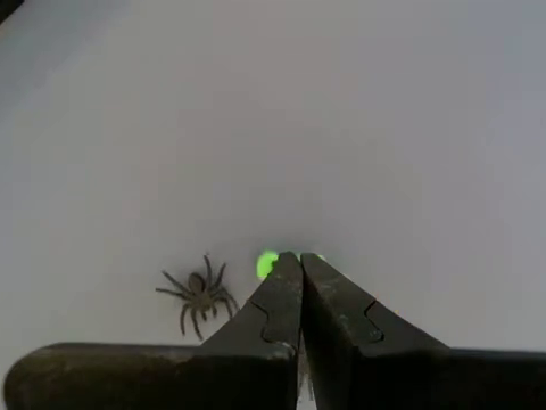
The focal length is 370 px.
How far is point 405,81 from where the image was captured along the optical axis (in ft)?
0.483

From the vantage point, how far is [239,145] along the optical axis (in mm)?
147

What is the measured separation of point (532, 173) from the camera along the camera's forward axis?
153 mm

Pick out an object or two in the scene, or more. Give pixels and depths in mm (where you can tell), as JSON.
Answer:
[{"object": "dark spider", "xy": [198, 295], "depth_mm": 150}, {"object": "pale bench", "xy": [398, 125], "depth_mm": 149}, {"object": "green trinket", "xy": [266, 265]}]

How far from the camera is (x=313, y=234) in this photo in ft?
0.497

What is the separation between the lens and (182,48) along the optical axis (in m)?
0.142

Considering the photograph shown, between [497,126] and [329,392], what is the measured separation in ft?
0.427

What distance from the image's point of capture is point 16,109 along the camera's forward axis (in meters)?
0.141

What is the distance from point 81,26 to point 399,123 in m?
0.130

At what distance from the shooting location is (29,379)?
34mm

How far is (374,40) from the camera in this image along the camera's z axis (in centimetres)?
14.5

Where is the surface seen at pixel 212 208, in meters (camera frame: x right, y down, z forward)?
(-0.025, 0.002, 0.148)

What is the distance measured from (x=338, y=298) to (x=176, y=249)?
3.60 inches

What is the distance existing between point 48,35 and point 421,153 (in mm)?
154

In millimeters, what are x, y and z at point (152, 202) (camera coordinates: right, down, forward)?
(-49, -1, 147)
